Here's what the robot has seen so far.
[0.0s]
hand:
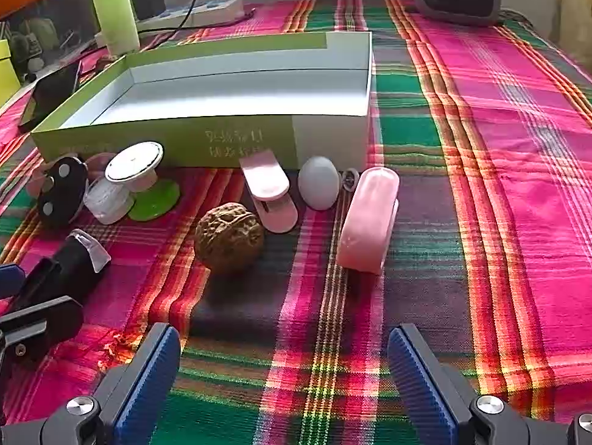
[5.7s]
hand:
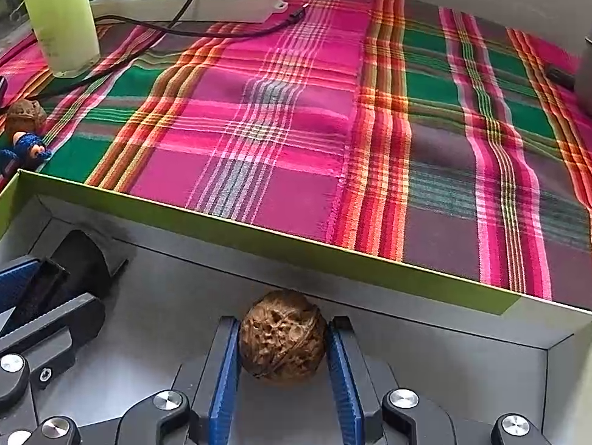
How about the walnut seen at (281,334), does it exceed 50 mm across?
no
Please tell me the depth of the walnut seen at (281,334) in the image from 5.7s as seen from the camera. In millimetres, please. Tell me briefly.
Its depth is about 107 mm.
